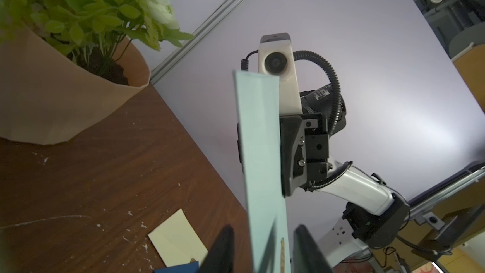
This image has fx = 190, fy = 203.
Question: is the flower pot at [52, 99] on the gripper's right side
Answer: no

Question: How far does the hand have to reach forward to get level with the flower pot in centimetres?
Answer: 17.4 cm

